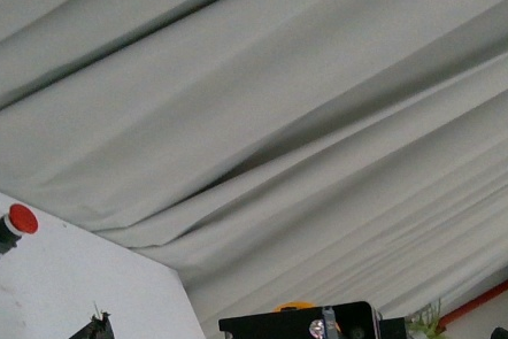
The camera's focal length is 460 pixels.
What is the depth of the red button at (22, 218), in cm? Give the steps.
True span ≈ 3.6 cm
Edges: (10, 207), (35, 231)
Apparent span = √((35 - 10)² + (231 - 207)²) = 35 px
Depth = focal length × true span / apparent span = 460 × 3.6 / 35 = 47.3 cm
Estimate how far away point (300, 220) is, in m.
1.006
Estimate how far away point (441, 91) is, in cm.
77.7
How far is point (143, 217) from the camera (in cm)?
77.5
